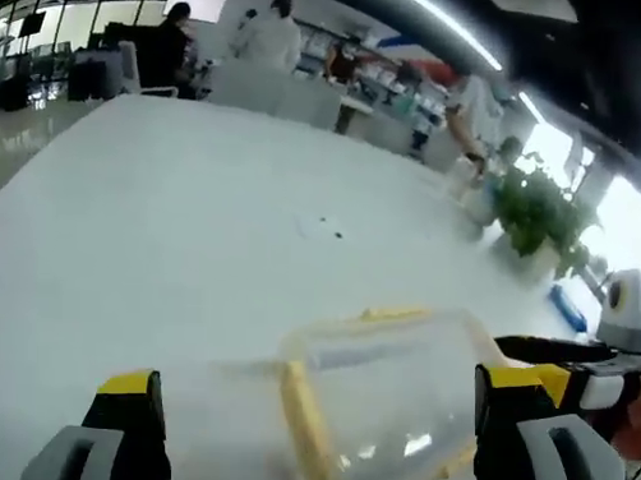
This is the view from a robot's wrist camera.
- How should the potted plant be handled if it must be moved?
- Hold the pot and keep it upright.
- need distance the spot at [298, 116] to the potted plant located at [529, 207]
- Approximately 29.6 inches.
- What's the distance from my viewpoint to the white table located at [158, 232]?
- Approximately 9.6 inches.
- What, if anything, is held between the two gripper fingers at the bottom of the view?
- A clear plastic container with yellow edges lies between the fingers, but a firm grip on it is not evident.
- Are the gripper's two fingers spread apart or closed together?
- Spread apart.
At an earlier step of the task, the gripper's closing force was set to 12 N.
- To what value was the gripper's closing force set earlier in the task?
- The gripper's closing force was set to 12 N.
